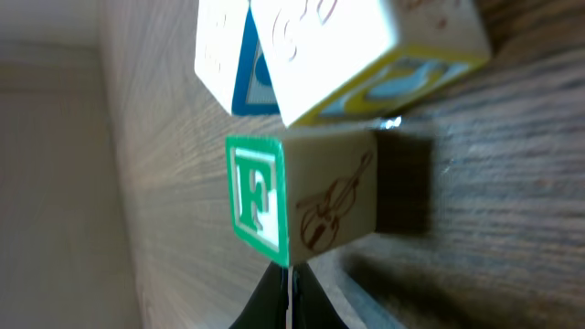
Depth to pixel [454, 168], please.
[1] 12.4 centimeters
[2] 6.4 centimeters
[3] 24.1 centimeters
2
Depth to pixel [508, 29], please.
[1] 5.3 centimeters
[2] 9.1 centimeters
1
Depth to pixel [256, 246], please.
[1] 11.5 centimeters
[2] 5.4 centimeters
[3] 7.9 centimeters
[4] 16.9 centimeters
3
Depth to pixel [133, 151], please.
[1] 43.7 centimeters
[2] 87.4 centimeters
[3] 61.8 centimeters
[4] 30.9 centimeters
1
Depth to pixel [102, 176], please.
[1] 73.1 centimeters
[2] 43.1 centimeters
1
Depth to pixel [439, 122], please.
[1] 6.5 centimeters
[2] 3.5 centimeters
1
